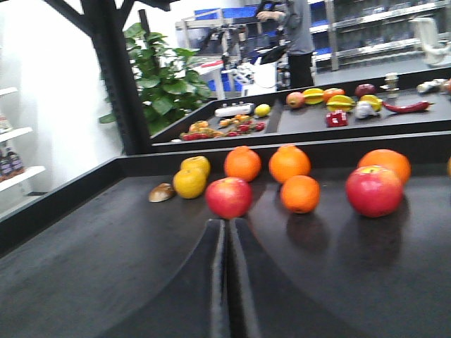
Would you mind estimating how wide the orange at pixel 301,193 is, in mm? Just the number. 75
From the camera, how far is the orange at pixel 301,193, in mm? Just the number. 678
